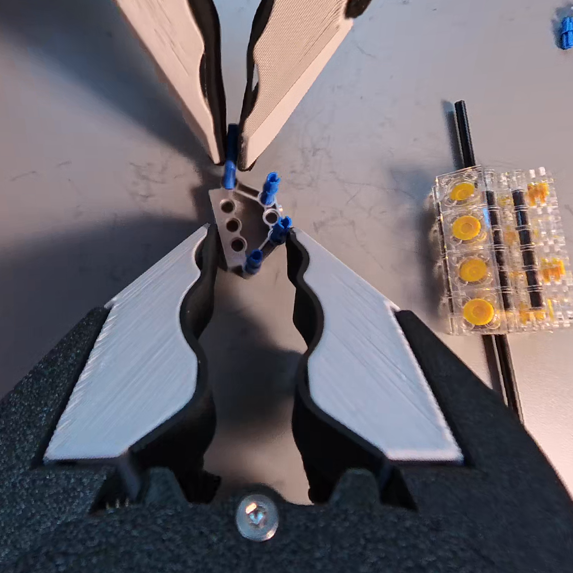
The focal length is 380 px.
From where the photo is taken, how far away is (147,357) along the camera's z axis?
0.262 feet

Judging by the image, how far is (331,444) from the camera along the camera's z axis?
0.234 ft

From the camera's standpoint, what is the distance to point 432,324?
0.17 m

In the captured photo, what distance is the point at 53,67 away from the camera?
0.15 metres

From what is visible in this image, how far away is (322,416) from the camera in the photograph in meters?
0.07

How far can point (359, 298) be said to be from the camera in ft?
0.34

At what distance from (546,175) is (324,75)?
104 millimetres

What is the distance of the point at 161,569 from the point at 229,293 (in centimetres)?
10.8

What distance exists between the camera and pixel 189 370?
0.255 ft

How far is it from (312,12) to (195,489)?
15.1 centimetres

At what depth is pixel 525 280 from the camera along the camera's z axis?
0.16 m

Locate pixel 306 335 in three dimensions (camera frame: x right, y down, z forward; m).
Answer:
(0.005, 0.013, 0.109)

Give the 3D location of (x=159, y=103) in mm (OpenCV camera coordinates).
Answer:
(-55, -79, 157)

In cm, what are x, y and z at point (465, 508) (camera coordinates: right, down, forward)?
(2.6, 3.3, 6.0)

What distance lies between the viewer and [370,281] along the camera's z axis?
0.16 metres
